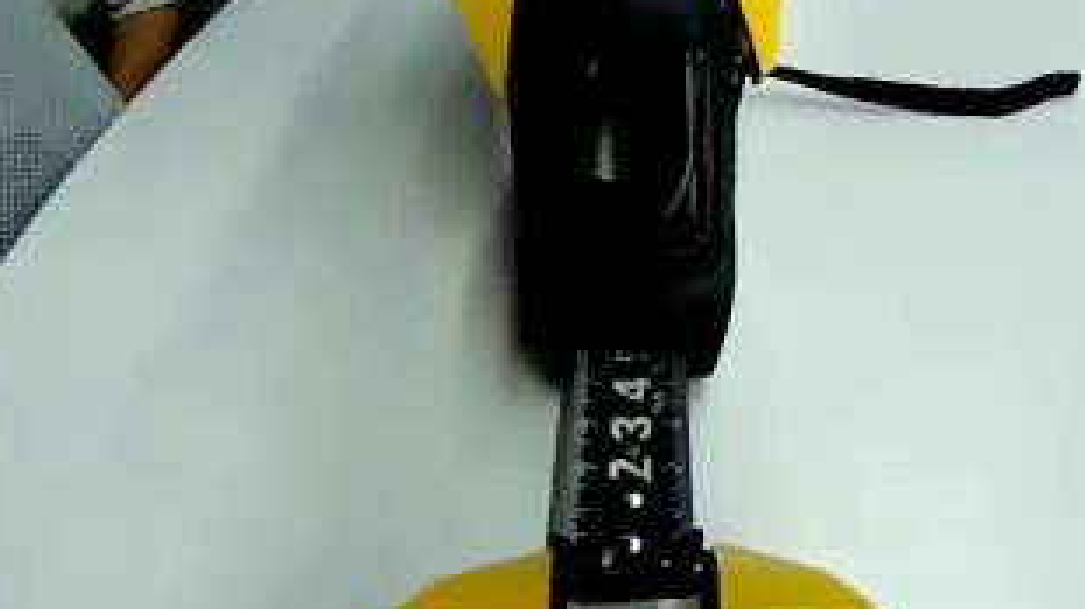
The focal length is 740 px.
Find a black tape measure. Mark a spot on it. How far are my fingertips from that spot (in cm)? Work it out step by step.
Where the fingertips would meet: at (664, 545), depth ≈ 12.5 cm
Black tape measure: at (624, 533), depth ≈ 12.1 cm
Forward = object depth - fingertip depth = 12.1 - 12.5 = -0.4 cm
Right of the fingertips ≈ -0.7 cm
Down from the fingertips ≈ -0.5 cm
Distance = √(forward² + right² + down²) = √((-0.4)² + (-0.7)² + (-0.5)²) = 0.9 cm
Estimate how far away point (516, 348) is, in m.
0.18
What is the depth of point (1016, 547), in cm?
12.5
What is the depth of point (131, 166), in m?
0.25
